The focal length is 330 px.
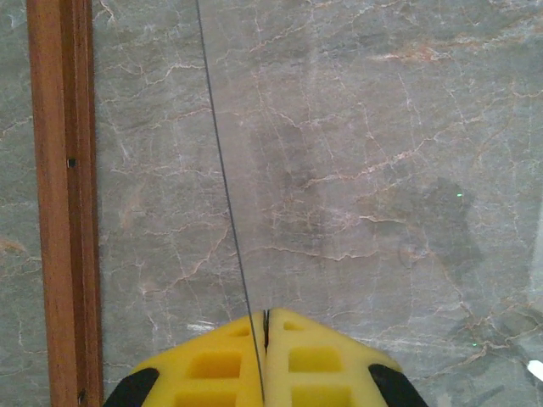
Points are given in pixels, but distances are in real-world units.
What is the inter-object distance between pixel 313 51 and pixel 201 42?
0.178 feet

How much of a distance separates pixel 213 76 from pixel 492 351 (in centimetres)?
21.2

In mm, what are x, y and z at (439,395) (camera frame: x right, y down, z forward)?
(99, 110, 190)

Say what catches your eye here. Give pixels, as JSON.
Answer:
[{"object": "clear pane", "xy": [339, 127]}]

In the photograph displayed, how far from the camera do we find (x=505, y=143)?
0.544 feet

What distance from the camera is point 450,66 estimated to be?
0.525 feet

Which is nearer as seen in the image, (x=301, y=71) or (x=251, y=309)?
(x=301, y=71)

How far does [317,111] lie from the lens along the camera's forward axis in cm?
16.5

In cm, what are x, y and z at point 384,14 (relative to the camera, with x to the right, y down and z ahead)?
(5.6, -9.0, 15.7)

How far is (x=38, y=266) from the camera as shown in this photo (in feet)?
0.596

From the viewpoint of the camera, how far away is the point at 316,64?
16.1 centimetres

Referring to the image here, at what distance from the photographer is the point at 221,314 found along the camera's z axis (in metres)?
0.185

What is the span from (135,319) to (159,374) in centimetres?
14.1

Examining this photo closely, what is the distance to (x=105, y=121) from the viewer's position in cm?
16.8

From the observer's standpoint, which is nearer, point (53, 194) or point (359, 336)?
point (53, 194)

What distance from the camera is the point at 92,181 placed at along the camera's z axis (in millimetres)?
170

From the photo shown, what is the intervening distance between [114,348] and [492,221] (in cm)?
21.8
